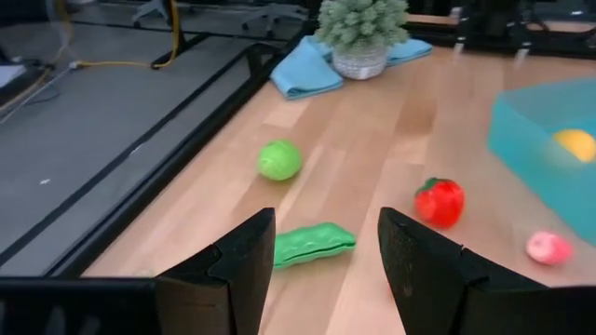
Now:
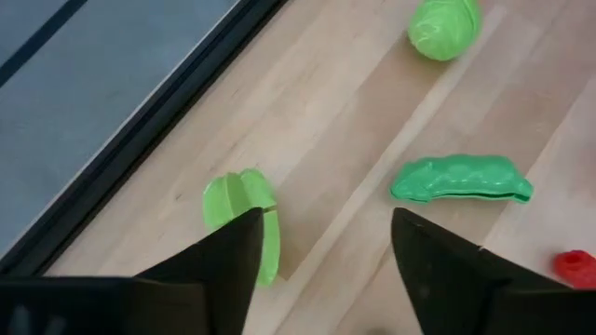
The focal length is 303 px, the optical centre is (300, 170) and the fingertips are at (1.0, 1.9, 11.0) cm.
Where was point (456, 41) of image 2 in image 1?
[283, 165]
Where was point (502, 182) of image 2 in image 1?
[334, 239]
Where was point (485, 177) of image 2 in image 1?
[320, 238]
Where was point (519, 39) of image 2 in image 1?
[333, 159]
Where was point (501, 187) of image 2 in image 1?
[334, 242]
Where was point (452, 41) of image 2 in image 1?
[281, 165]
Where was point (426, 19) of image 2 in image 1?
[263, 157]
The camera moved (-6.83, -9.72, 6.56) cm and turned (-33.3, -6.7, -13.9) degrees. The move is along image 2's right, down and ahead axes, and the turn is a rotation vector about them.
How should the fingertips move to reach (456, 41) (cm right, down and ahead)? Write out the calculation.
In image 1: (283, 165)
Lens distortion: small
Corrected for the turn = (283, 165) rotated by (33.3, 6.7, 13.9) degrees = (346, -35)
Shift in x = 346 - 456 = -110 px
Pixels from centre = 346 - 300 = 46 px
Depth = (focal length * move right - pixels from centre * move ahead) / shift = (303 * (-6.83) - 46 * 6.56) / (-110) = (-2069.49 - 301.76) / (-110) = -2371.25 / (-110) = 21.6 cm
Right of the camera ~ 11.3 cm
Down from the camera ~ -9.3 cm
Offset = (right, down, depth) - fingertips = (11.3, -9.3, 21.6) - (1.0, 1.9, 11.0) = (10.3, -11.2, 10.6) cm
Would closing now pinch that exact spot? no
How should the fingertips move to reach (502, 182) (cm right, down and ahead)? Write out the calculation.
In image 1: (334, 239)
Lens distortion: small
Corrected for the turn = (334, 239) rotated by (33.3, 6.7, 13.9) degrees = (377, 70)
Shift in x = 377 - 502 = -125 px
Pixels from centre = 377 - 300 = 77 px
Depth = (focal length * move right - pixels from centre * move ahead) / shift = (303 * (-6.83) - 77 * 6.56) / (-125) = (-2069.49 - 505.12) / (-125) = -2574.61 / (-125) = 20.6 cm
Right of the camera ~ 13.9 cm
Down from the camera ~ 0.8 cm
Offset = (right, down, depth) - fingertips = (13.9, 0.8, 20.6) - (1.0, 1.9, 11.0) = (12.9, -1.1, 9.6) cm
Would closing now pinch that exact spot? no
